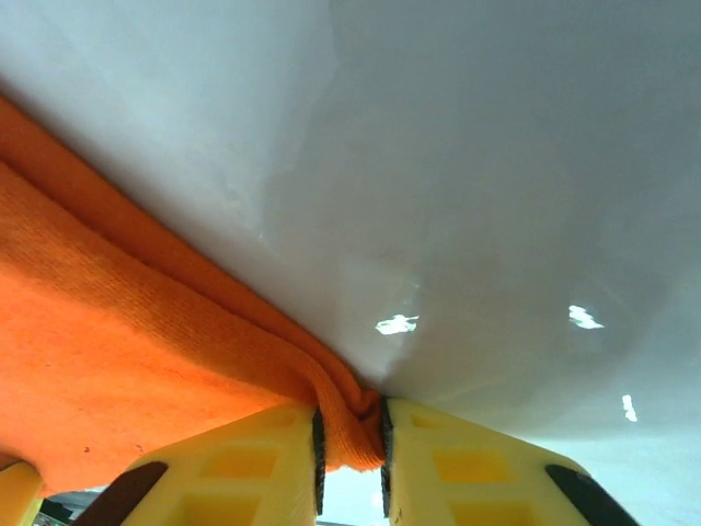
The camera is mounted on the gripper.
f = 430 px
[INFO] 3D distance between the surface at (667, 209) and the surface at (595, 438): 57mm.
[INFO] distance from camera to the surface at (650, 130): 42mm.
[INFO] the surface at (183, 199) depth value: 63mm.
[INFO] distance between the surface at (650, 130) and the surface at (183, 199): 58mm.
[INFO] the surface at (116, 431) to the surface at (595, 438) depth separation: 49mm.
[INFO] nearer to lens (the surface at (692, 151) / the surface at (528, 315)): The surface at (692, 151).
